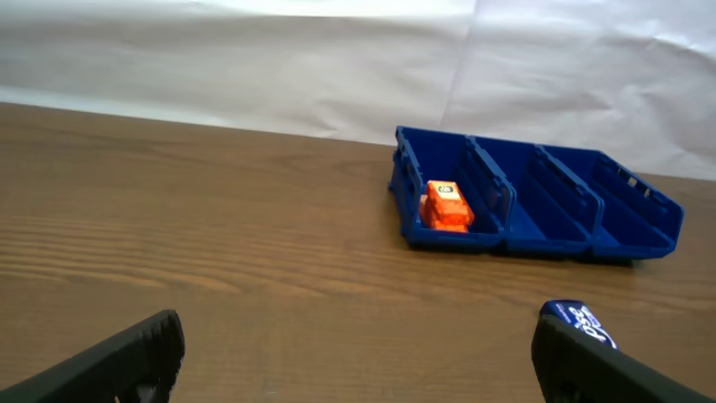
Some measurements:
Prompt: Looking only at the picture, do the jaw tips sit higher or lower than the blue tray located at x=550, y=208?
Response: Lower.

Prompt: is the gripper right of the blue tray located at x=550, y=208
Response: No.

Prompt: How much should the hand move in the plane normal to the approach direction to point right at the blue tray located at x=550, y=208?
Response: Right by 8.7in; down by 5.0in.

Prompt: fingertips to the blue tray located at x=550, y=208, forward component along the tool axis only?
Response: 13.0in.

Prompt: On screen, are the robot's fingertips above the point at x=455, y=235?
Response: No.

